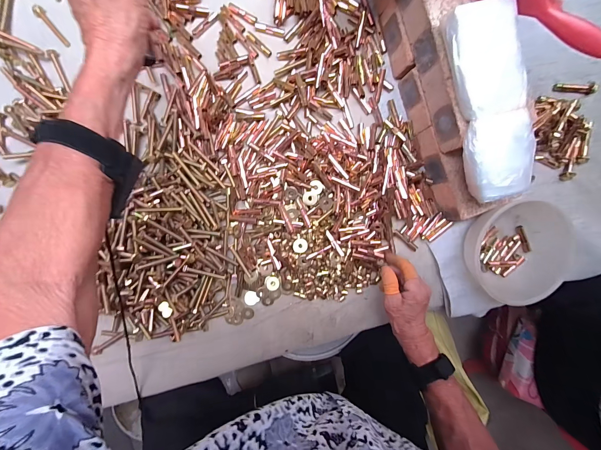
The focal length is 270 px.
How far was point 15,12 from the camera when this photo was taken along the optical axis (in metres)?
0.43

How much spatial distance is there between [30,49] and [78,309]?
491 mm

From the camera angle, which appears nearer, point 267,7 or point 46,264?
point 46,264

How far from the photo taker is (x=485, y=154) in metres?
0.34

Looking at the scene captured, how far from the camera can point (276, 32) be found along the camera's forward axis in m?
0.45

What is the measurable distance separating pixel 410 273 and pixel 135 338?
44.7 cm

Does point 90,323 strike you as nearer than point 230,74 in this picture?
Yes

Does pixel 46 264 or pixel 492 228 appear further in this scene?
pixel 492 228

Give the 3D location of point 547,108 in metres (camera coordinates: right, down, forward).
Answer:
(0.405, -0.192, 0.451)

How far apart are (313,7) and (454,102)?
0.27 meters

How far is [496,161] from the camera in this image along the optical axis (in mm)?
338

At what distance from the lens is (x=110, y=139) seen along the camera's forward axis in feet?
0.78

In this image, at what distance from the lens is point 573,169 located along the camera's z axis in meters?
0.48

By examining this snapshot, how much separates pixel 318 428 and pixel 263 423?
0.07 metres

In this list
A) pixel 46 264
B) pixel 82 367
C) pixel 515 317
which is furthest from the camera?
pixel 515 317

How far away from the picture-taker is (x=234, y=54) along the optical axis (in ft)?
1.45

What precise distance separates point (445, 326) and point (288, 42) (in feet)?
2.88

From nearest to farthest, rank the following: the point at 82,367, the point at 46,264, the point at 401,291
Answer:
the point at 82,367 → the point at 46,264 → the point at 401,291

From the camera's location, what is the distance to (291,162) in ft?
1.49

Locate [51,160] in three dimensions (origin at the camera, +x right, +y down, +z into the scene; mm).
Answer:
(-187, -49, 207)

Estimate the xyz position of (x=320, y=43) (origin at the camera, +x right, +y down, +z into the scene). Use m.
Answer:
(0.031, -0.287, 0.434)

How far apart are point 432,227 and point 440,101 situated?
0.20 meters

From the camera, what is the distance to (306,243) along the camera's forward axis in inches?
17.54
